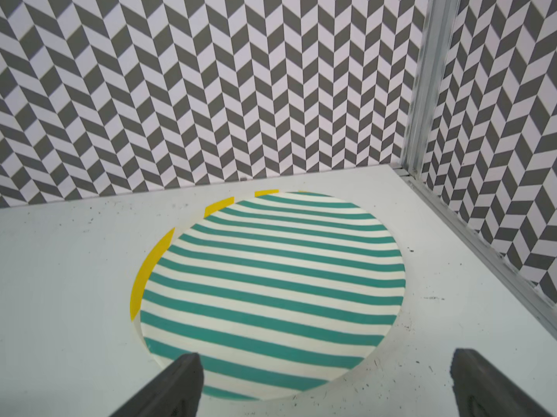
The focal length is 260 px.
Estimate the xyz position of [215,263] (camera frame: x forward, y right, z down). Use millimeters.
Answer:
(294, -67, 57)

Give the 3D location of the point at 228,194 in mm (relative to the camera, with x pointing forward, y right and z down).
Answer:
(415, -75, -20)

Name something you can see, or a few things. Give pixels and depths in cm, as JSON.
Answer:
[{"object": "striped plate", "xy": [274, 282], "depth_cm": 26.7}]

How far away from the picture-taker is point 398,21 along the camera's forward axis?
372 mm

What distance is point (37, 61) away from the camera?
0.36 m

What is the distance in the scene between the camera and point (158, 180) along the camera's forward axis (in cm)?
45.2

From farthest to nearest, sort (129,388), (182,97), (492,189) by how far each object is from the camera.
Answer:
1. (182,97)
2. (492,189)
3. (129,388)

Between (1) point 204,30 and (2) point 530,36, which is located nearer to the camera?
(2) point 530,36

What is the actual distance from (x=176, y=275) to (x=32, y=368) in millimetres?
119

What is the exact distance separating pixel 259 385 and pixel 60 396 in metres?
0.14

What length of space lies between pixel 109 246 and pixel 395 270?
337mm

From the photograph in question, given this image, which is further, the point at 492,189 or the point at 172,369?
the point at 492,189

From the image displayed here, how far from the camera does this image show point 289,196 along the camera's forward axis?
397 mm

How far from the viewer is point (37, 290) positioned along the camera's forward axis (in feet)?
0.95

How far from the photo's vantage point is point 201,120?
41.2 centimetres

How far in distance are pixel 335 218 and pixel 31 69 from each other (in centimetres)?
43.2

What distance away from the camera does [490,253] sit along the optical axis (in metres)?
0.32

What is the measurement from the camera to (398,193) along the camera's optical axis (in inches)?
15.51
